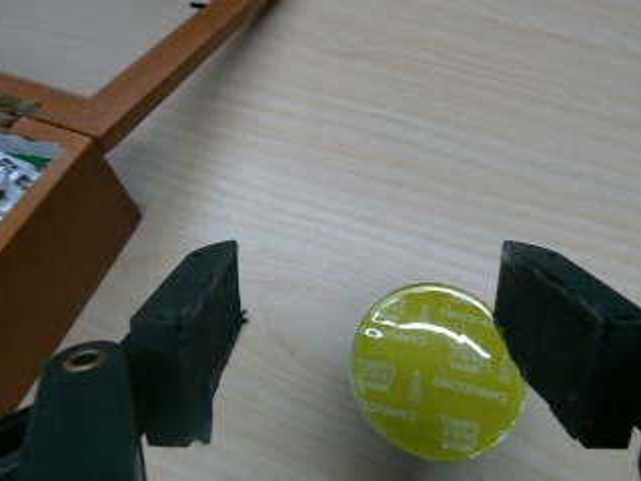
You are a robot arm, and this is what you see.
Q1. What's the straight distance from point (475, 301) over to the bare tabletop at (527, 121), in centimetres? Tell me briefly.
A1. Measured point to point, point (475, 301) and the bare tabletop at (527, 121) are 13.5cm apart.

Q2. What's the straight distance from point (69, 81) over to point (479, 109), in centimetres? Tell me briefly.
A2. Measured point to point, point (69, 81) and point (479, 109) are 22.3cm apart.

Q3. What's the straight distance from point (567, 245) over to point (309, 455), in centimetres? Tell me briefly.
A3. Measured point to point, point (567, 245) and point (309, 455) are 14.0cm apart.

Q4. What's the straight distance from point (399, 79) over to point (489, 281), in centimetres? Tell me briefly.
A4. Measured point to point, point (399, 79) and point (489, 281) are 12.6cm apart.

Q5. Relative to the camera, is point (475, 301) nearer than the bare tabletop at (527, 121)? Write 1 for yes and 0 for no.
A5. 1

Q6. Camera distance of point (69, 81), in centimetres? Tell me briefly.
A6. Relative to the camera, point (69, 81) sits at a depth of 23.8cm.

